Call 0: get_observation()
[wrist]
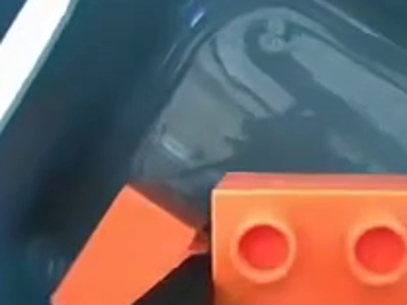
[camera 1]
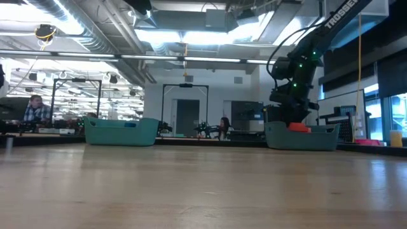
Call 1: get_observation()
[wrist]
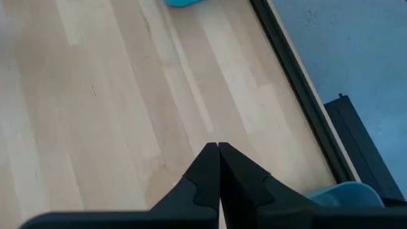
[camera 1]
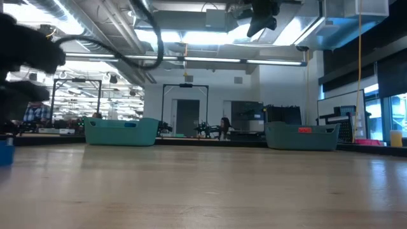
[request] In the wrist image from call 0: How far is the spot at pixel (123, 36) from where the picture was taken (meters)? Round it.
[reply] 0.15 m
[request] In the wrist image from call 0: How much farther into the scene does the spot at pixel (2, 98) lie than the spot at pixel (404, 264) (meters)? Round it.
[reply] 0.10 m
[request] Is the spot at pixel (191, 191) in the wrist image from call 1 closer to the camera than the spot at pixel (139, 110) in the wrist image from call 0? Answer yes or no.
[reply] Yes
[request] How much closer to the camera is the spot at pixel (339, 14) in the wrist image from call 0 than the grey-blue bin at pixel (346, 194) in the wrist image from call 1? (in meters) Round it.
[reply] 0.20 m
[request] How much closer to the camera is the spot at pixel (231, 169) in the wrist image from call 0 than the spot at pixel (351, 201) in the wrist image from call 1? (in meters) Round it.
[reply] 0.20 m
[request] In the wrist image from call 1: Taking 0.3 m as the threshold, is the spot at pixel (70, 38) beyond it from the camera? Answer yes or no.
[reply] Yes
